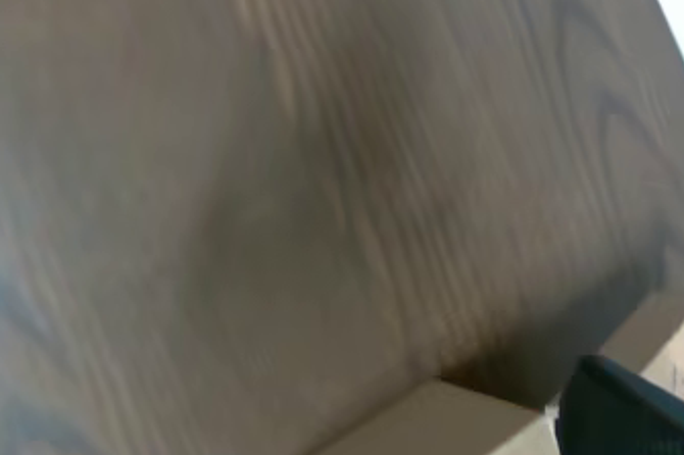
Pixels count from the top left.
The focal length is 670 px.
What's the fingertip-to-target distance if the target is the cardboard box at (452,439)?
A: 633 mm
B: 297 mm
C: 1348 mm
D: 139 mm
B
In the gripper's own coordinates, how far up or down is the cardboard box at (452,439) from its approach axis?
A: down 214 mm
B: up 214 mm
A
